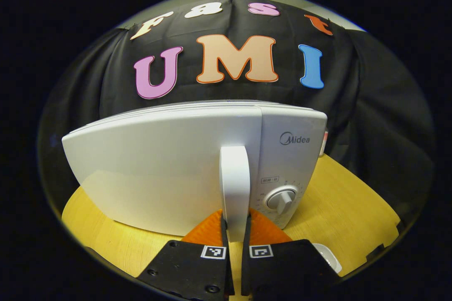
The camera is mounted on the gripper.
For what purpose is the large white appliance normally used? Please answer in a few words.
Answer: Heating food
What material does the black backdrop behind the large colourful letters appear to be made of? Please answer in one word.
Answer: Fabric
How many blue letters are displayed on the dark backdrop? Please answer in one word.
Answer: One
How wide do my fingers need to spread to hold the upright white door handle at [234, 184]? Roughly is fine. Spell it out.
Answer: two centimetres
